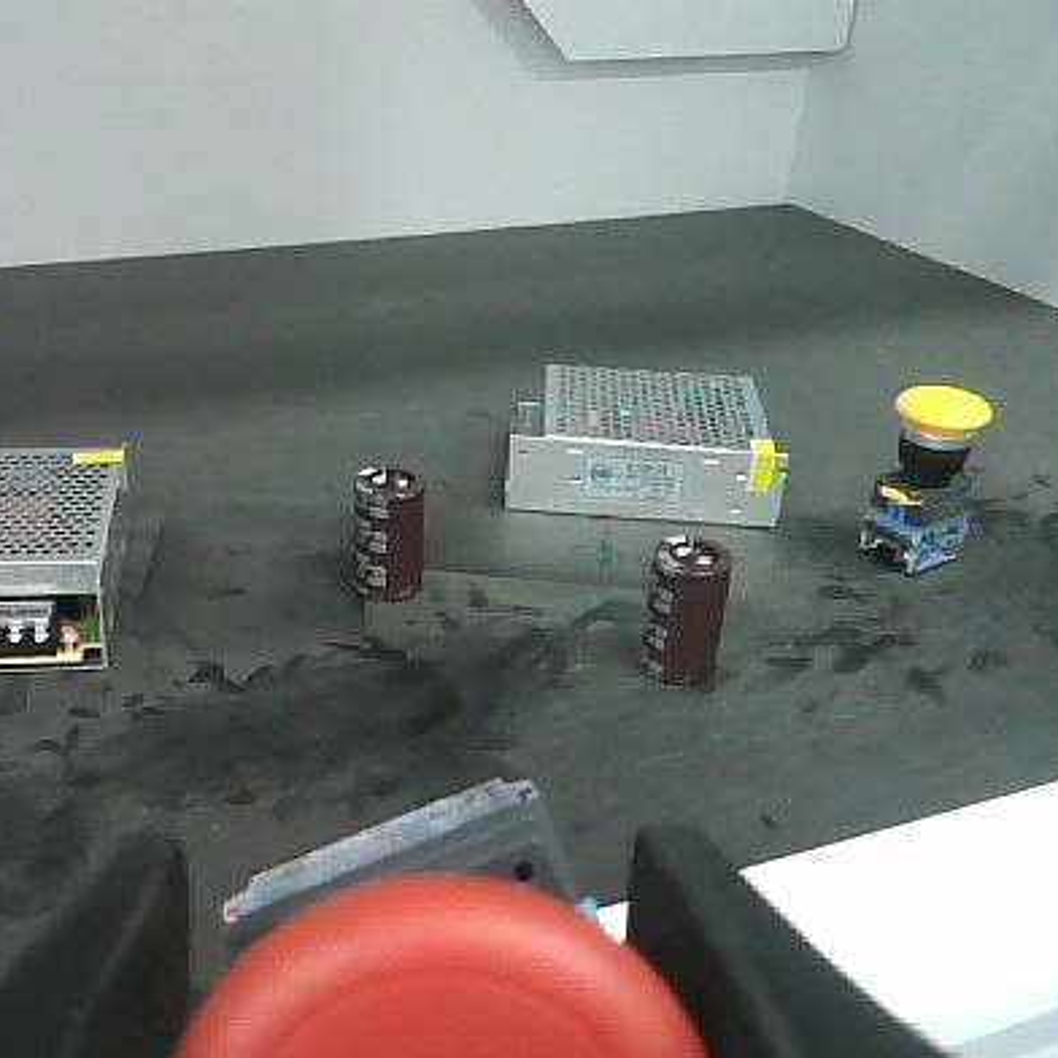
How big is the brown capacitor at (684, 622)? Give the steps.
True span ≈ 5.5 cm
Edge pixels: (678, 680), (695, 538)
Apparent span = √((695 − 678)² + (680 − 538)²) = 143 px
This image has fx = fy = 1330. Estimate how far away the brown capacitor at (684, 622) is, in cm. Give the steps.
Depth = focal length × true span ÷ apparent span = 1330 × 5.5 ÷ 143 = 51.2 cm
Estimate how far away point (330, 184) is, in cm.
101.4
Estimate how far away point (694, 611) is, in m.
0.499
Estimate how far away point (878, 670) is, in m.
0.529
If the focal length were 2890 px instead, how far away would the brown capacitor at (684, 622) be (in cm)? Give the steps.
Depth = focal length × true span ÷ apparent span = 2890 × 5.5 ÷ 143 = 111.2 cm
